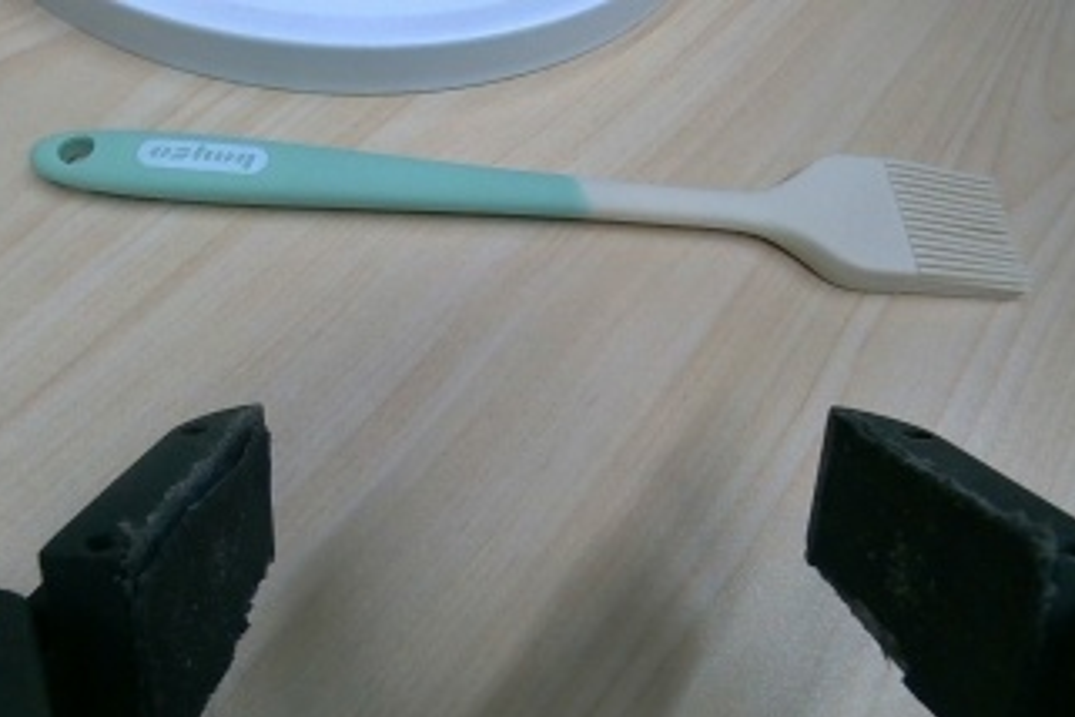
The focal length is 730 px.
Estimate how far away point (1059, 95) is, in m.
0.185
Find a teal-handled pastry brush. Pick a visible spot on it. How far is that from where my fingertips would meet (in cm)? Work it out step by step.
Where the fingertips would meet: pixel (541, 450), depth ~ 11.4 cm
Teal-handled pastry brush: pixel (524, 192), depth ~ 14.6 cm
Forward = object depth - fingertip depth = 14.6 - 11.4 = 3.2 cm
Right of the fingertips ~ -0.1 cm
Down from the fingertips ~ -5.0 cm
Total distance = sqrt(forward**2 + right**2 + down**2) = sqrt(3.2**2 + (-0.1)**2 + (-5.0)**2) = 5.9 cm
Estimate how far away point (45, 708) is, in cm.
5.0
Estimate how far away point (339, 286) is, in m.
0.140
